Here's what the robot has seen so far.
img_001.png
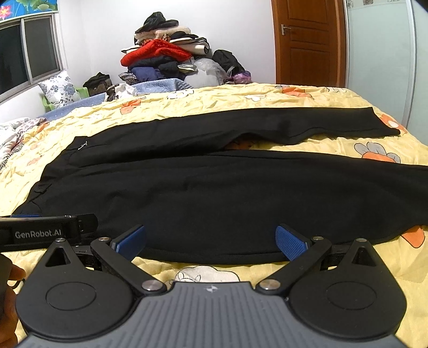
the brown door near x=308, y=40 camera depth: 1848mm
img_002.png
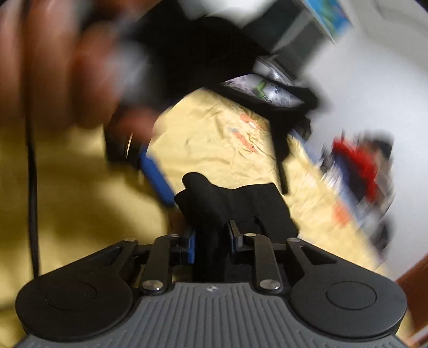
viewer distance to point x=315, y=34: 1998mm
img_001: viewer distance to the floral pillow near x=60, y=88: 1694mm
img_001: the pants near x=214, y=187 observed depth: 249mm
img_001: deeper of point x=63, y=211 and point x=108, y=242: point x=63, y=211
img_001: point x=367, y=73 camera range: 791mm
